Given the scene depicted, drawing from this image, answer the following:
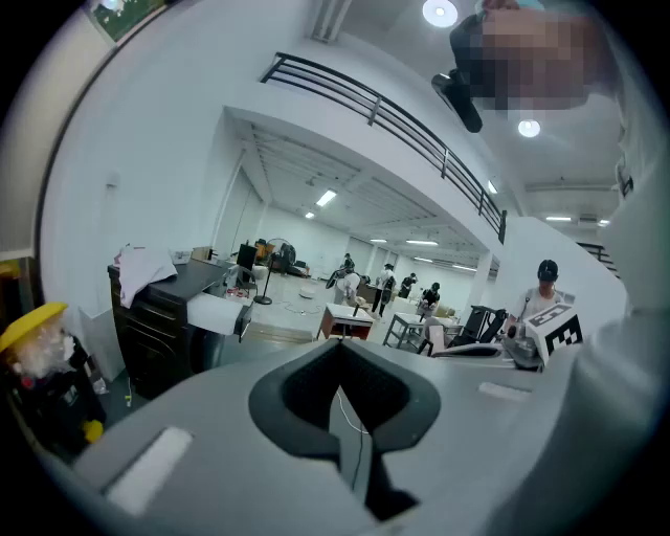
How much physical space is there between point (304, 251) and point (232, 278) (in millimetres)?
3446

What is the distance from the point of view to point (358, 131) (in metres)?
1.521

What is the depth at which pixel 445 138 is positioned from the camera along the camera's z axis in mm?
2058

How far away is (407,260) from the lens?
5.549 m

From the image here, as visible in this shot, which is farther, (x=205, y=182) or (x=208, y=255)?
(x=208, y=255)

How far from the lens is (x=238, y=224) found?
3.682 metres

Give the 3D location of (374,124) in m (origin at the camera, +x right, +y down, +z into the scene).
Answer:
(0.525, -1.951, 1.742)

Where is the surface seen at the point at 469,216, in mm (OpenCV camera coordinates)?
(2458, -895, 2360)

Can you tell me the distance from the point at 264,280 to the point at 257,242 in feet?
4.920

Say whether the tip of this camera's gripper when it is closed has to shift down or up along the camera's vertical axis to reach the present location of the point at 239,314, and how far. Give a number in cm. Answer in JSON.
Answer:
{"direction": "down", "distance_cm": 17.3}

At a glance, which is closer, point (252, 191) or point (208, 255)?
point (208, 255)

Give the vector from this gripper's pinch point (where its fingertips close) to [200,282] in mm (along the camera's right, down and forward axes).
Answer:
(-697, 36, 550)

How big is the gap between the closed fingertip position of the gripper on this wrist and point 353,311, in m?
2.095

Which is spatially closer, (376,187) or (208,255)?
(208,255)

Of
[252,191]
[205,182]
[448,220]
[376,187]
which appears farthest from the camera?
[252,191]

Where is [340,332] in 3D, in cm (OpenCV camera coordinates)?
(6.1, 93.4, 207.8)

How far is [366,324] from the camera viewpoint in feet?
6.614

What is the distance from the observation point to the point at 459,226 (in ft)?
8.072

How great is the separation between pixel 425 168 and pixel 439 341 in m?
2.293

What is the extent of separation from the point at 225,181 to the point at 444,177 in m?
3.544

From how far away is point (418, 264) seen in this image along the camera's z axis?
5467mm

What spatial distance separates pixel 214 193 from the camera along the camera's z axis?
1.786 meters

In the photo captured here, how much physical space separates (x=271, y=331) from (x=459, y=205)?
3.624 metres

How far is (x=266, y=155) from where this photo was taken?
2558mm

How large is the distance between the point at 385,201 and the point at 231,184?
3010 mm

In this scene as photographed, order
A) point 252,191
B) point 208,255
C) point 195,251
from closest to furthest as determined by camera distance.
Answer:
point 195,251
point 208,255
point 252,191

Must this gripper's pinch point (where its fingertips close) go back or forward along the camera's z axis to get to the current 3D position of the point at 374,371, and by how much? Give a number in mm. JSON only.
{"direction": "back", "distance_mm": 37}
